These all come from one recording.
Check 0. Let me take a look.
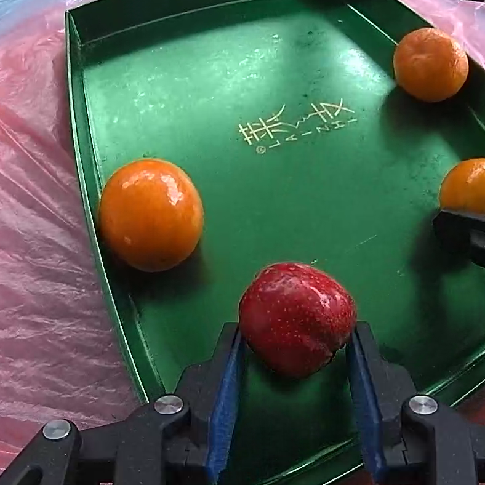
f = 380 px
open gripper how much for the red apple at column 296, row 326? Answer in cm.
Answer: 3.3
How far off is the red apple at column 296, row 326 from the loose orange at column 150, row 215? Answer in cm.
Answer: 6.1
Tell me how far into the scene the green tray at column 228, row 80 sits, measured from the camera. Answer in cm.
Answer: 20.3
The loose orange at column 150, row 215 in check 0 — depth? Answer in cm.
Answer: 12.1
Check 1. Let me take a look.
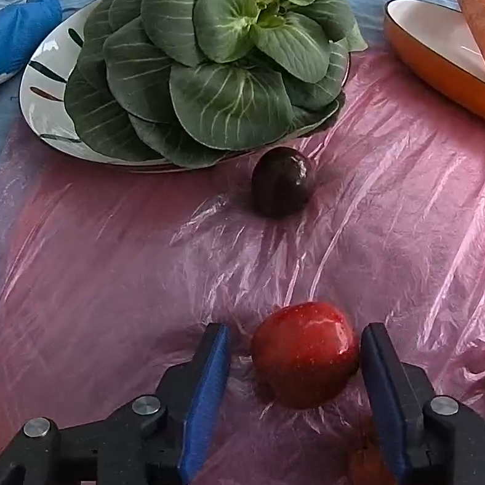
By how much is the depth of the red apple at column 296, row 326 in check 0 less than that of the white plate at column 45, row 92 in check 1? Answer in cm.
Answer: 6.3
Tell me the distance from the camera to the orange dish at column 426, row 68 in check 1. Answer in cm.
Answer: 20.4
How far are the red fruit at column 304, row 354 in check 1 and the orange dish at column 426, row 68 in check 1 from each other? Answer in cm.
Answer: 18.6
